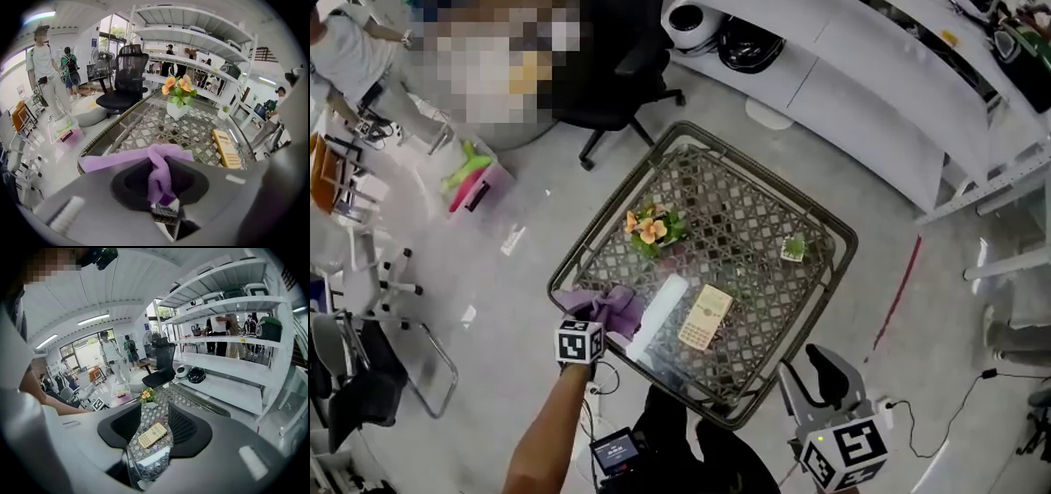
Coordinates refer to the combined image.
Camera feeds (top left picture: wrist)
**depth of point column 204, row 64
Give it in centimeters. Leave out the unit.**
70

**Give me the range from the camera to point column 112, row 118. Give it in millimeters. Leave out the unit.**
1154

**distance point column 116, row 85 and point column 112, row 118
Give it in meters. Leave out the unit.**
0.56

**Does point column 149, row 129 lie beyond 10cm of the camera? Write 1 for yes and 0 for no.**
1

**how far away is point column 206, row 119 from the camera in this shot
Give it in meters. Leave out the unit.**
0.33

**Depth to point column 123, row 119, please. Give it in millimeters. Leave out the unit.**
234

